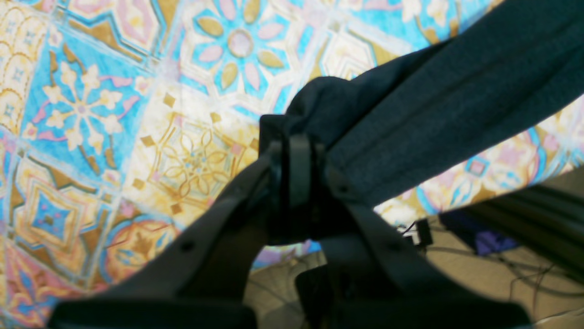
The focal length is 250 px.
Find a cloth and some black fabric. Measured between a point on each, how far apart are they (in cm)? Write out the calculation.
Cloth: pixel (143, 82), depth ≈ 17.1 cm
Black fabric: pixel (404, 120), depth ≈ 15.4 cm
Gap in the image plane ≈ 17.6 cm
Depth gap = 17.1 − 15.4 = 1.7 cm
Distance = √(gap in the image plane² + depth gap²) = √(17.6² + 1.7²) = 17.7 cm
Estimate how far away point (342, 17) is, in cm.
15.7
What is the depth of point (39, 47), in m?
0.171
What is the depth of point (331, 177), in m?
0.093
